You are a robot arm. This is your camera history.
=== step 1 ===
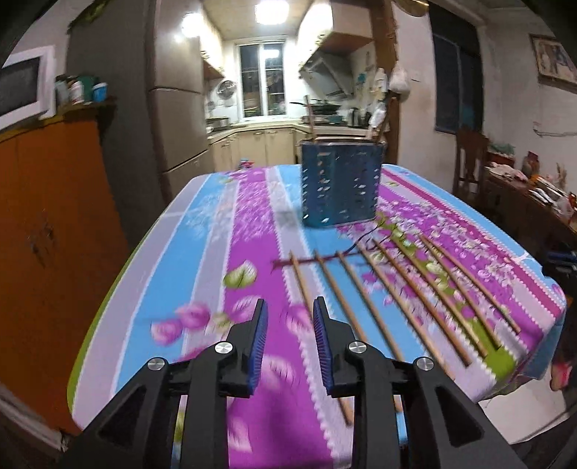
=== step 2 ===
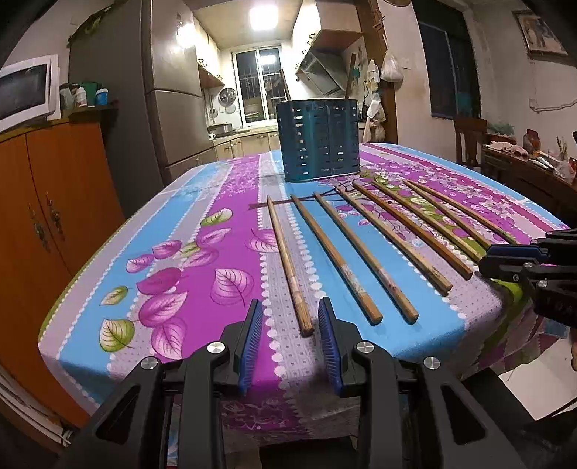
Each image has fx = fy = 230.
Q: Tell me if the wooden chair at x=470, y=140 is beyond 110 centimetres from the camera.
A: Yes.
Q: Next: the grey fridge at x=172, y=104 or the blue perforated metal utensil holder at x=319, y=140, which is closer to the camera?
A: The blue perforated metal utensil holder.
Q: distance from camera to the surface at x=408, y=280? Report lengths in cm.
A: 14.6 centimetres.
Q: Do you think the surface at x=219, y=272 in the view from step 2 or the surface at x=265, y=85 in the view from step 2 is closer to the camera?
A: The surface at x=219, y=272 in the view from step 2.
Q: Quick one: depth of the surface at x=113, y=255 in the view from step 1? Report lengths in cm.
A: 72.3 centimetres.
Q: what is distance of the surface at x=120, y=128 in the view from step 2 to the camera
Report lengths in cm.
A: 72.7 centimetres.
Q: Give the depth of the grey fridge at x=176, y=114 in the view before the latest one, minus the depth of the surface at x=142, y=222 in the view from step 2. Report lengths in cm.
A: 47.4 centimetres.
